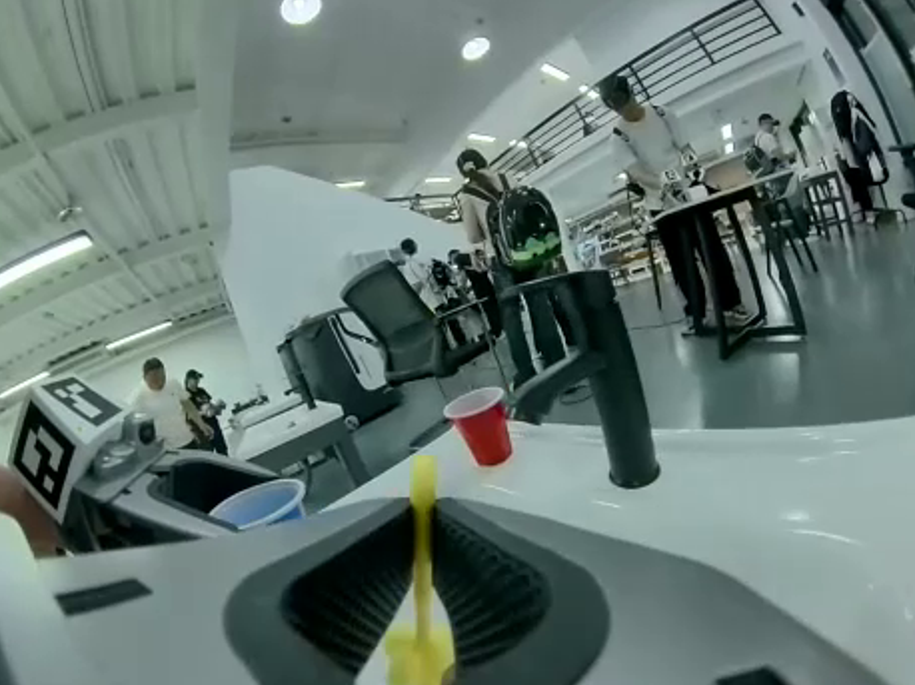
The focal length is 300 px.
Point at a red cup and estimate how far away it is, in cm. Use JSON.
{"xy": [476, 414], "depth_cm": 32.7}
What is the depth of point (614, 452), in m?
0.221
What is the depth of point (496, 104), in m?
5.790
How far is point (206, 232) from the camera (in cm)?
286.2
